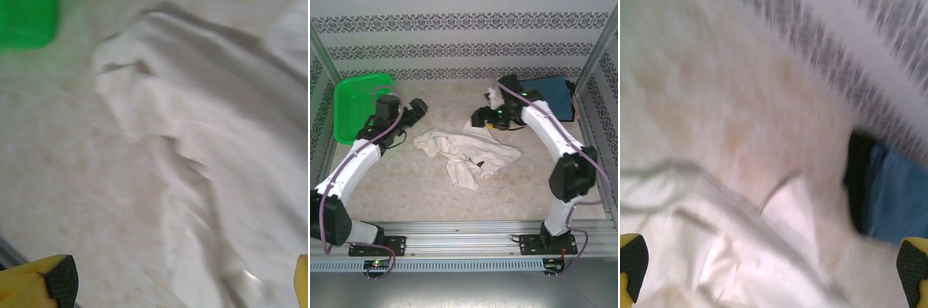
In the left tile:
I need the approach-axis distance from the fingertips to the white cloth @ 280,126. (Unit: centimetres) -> Around 13.8 cm
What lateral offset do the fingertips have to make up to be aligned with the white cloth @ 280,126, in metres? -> Right by 0.072 m
